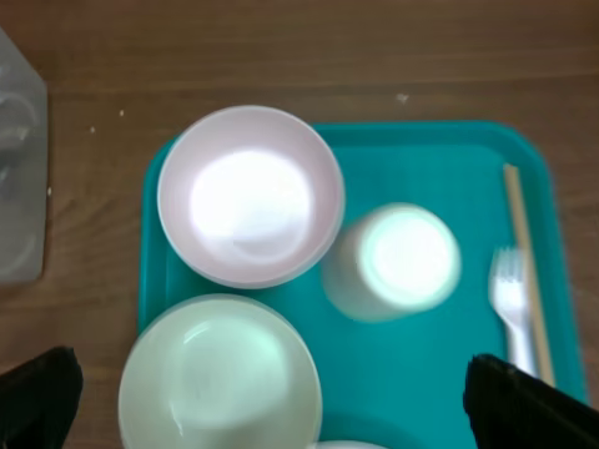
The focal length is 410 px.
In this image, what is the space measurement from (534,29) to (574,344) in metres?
0.26

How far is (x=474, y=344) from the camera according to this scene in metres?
0.30

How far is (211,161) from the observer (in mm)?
281

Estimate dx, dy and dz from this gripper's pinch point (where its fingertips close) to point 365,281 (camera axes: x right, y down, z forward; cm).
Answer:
(4.2, -0.3, 12.6)

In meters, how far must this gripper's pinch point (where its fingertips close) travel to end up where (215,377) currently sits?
0.19

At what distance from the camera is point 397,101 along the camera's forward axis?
13.27 inches

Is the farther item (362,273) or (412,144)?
(412,144)

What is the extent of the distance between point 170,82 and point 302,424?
27.2 cm

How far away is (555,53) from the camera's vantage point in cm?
35.7

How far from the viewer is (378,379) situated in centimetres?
29.0

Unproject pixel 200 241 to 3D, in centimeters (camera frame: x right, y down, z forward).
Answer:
(-6.7, 1.1, 27.0)

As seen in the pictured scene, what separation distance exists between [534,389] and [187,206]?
230mm

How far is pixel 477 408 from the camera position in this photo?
0.307 feet

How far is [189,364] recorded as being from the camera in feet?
0.88

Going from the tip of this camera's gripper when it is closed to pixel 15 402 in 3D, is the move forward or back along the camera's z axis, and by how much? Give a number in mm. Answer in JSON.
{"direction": "back", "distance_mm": 27}

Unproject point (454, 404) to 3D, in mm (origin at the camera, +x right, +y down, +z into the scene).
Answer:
(109, 127, 291)

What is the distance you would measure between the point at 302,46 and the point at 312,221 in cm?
15.6

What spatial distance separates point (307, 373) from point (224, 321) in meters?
0.07

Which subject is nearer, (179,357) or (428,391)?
(179,357)

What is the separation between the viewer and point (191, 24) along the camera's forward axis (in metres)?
0.34

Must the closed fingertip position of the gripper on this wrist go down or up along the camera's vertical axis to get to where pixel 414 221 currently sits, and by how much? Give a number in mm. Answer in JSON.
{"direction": "up", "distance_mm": 36}

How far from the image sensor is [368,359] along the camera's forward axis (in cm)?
29.3

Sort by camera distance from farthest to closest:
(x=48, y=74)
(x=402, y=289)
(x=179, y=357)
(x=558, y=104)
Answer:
(x=558, y=104), (x=48, y=74), (x=179, y=357), (x=402, y=289)

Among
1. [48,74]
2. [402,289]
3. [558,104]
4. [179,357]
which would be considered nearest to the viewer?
[402,289]

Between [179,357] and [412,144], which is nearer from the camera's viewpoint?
[179,357]

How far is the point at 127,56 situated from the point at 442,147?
0.27m

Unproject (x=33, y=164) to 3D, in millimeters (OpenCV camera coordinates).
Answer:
(-190, -43, 277)
